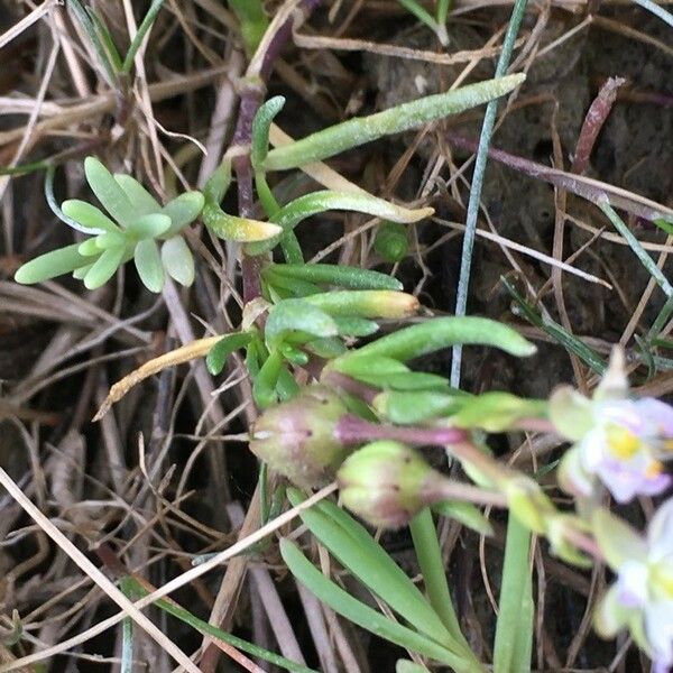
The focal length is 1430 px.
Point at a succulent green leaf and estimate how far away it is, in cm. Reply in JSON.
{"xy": [387, 123], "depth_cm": 12.5}
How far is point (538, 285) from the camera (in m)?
0.139
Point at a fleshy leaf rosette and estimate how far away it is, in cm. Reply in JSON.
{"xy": [120, 233], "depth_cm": 12.4}
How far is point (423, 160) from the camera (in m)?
0.144
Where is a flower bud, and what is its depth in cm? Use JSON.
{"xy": [387, 483], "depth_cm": 9.8}
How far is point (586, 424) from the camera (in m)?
0.092
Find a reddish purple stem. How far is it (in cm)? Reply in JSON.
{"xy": [595, 122], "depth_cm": 13.2}
